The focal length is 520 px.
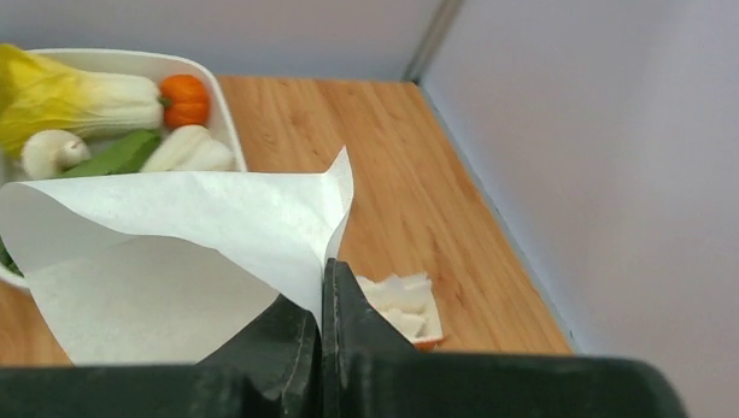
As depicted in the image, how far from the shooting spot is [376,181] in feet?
2.67

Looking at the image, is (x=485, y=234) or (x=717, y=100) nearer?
(x=717, y=100)

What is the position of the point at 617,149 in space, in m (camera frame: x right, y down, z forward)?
(0.320, -0.076, 0.701)

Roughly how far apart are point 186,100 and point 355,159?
27.5 centimetres

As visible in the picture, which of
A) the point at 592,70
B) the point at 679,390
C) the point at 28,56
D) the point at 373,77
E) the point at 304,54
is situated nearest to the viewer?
the point at 28,56

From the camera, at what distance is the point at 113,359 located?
5.76 inches

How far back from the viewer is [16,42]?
2.326ft

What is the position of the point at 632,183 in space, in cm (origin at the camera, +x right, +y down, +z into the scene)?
(33.1, -3.2, 68.6)

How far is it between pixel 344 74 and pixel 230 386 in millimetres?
999

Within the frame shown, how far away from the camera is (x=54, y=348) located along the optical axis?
488mm

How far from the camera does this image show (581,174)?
74.9cm

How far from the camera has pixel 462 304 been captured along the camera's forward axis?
72.3 centimetres

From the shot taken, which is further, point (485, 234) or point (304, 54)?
point (304, 54)

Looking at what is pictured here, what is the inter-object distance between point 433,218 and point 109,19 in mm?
571

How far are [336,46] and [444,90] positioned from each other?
218mm

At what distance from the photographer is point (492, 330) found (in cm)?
71.2

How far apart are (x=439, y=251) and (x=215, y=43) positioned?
0.49 m

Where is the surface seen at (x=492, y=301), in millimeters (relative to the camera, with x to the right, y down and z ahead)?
(171, 131, 745)

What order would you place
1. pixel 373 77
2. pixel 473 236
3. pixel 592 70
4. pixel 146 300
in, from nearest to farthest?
pixel 146 300 → pixel 592 70 → pixel 473 236 → pixel 373 77

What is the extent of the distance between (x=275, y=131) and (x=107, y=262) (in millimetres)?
674

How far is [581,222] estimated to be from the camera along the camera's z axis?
0.75m

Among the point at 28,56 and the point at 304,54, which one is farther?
the point at 304,54

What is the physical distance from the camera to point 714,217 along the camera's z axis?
0.61 metres
